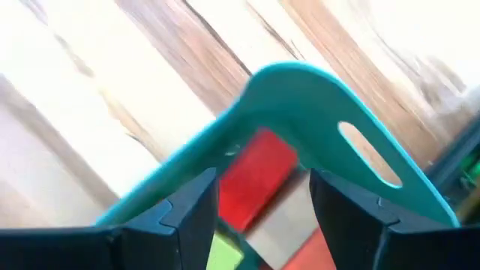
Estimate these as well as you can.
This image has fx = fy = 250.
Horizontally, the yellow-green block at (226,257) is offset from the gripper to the left.
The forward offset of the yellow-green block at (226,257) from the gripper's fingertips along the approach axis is 2.1 centimetres.
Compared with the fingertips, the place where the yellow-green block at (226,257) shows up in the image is lower.
